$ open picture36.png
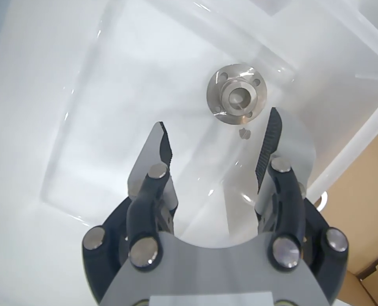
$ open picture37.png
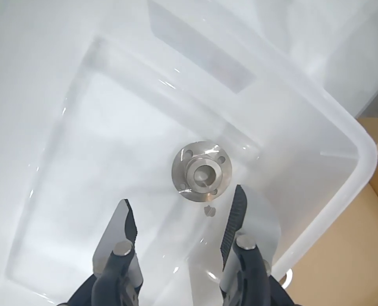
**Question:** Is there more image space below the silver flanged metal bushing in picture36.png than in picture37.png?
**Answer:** yes

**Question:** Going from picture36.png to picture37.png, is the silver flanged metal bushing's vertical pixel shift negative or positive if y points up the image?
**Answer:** negative

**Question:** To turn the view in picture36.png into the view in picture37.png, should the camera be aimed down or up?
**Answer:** up

